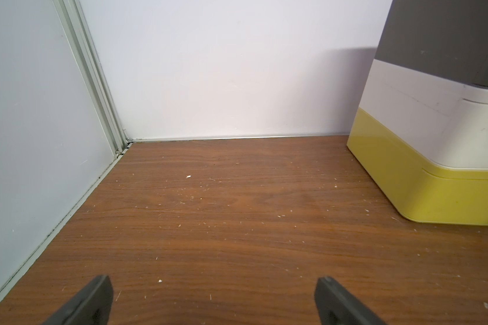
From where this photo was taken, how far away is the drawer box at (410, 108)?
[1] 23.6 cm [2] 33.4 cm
1
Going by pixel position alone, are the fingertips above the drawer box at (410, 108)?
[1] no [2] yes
1
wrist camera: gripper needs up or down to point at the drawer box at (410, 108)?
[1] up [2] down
1
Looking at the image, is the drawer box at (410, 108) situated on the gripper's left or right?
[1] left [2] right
2
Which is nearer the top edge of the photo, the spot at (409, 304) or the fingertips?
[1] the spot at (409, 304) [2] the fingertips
2
